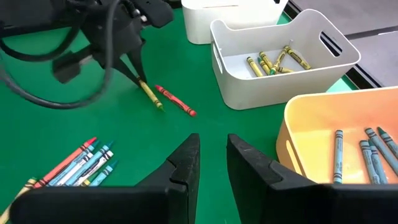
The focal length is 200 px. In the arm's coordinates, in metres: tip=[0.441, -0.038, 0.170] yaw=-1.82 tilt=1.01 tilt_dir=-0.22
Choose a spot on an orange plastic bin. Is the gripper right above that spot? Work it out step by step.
Orange plastic bin: pixel (311, 132)
Spot straight below the gripper: (212, 211)
Offset right in the picture ≈ 0.147 m
Offset up in the picture ≈ 0.103 m
Picture right, in the arm's axes = (cos(yaw), sin(yaw)) = (cos(-1.82), sin(-1.82)) = (-0.247, -0.969)
Picture up, in the arm's axes = (-sin(yaw), cos(yaw)) = (0.969, -0.247)
Move = offset right × picture right + offset up × picture up = 0.147 × (-0.247, -0.969) + 0.103 × (0.969, -0.247) = (0.063, -0.168) m
New position = tip + move = (0.441, -0.038) + (0.063, -0.168) = (0.504, -0.206) m
Distance to move = √(0.063² + (-0.168)²) = 0.179 m
Lined up (within 0.02 m)? 0.179 ≥ 0.02, so no
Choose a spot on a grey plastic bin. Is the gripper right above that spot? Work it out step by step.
Grey plastic bin: pixel (279, 59)
Spot straight below the gripper: (212, 211)
Offset right in the picture ≈ 0.134 m
Offset up in the picture ≈ 0.253 m
Picture right, in the arm's axes = (cos(yaw), sin(yaw)) = (cos(-1.82), sin(-1.82)) = (-0.247, -0.969)
Picture up, in the arm's axes = (-sin(yaw), cos(yaw)) = (0.969, -0.247)
Move = offset right × picture right + offset up × picture up = 0.134 × (-0.247, -0.969) + 0.253 × (0.969, -0.247) = (0.212, -0.192) m
New position = tip + move = (0.441, -0.038) + (0.212, -0.192) = (0.653, -0.230) m
Distance to move = √(0.212² + (-0.192)²) = 0.286 m
Lined up (within 0.02 m)? 0.286 ≥ 0.02, so no
